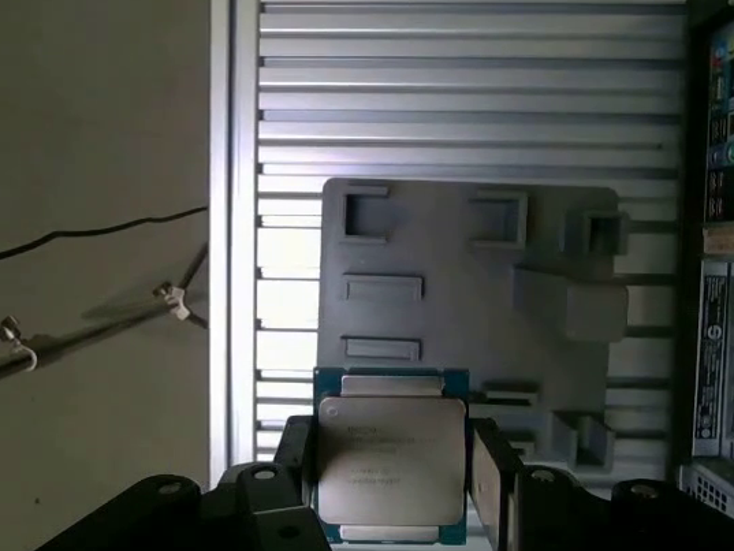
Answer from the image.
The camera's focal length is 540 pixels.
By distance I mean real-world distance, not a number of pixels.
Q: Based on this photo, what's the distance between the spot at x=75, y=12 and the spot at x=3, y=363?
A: 104.3 cm
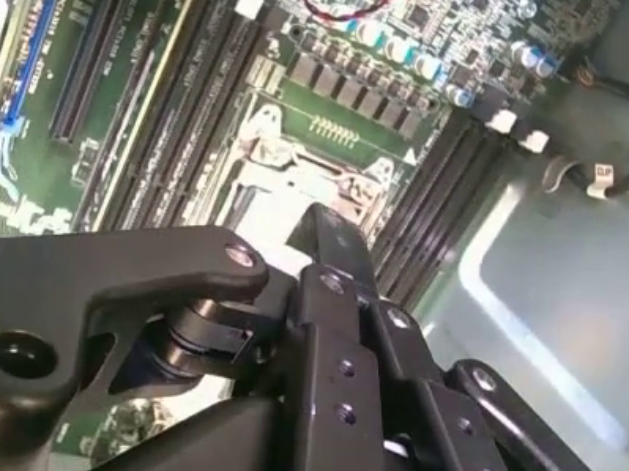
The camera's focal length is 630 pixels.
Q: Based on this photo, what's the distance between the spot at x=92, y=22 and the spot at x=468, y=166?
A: 16.5 cm
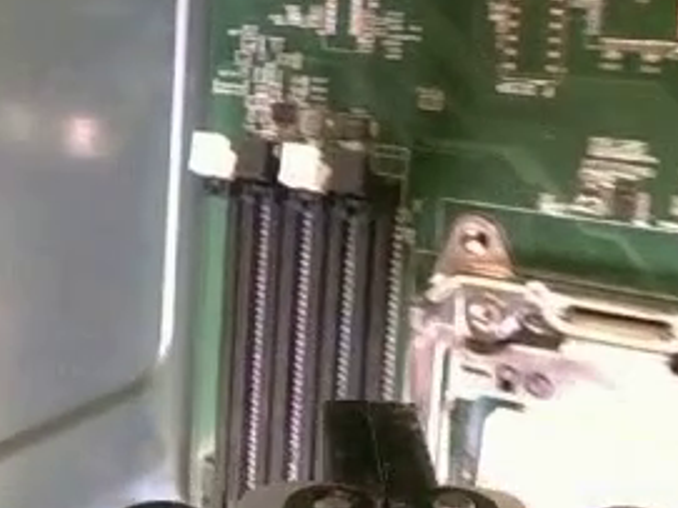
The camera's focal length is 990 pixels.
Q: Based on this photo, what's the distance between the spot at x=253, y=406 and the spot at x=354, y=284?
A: 3.9 cm
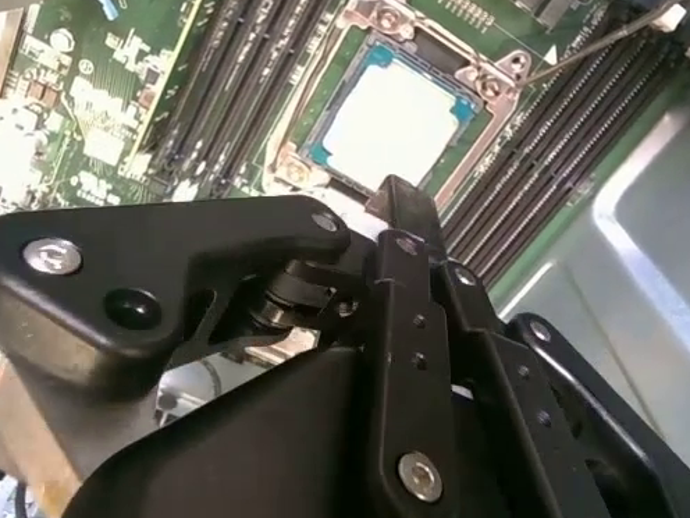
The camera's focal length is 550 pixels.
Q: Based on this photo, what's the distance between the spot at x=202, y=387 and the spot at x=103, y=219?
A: 23.7 cm
